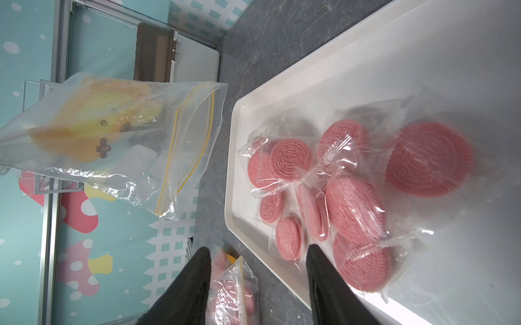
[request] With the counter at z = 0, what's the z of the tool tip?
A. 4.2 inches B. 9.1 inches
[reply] A.
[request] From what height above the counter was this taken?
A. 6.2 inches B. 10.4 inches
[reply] A.
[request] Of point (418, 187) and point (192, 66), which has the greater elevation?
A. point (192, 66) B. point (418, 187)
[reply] A.
